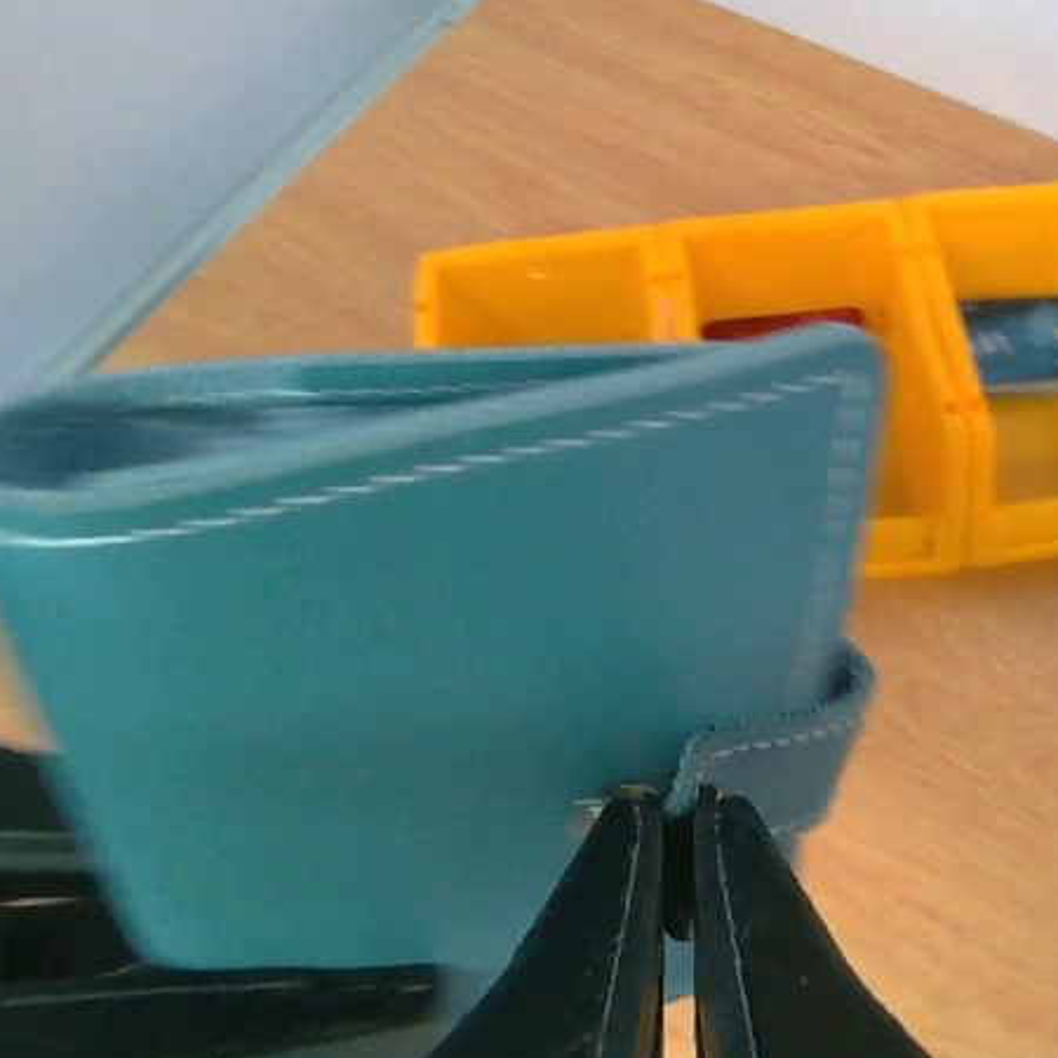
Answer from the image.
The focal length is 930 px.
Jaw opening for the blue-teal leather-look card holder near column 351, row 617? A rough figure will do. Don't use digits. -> Seven centimetres.
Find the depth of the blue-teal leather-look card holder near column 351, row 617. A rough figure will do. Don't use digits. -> Seven centimetres.
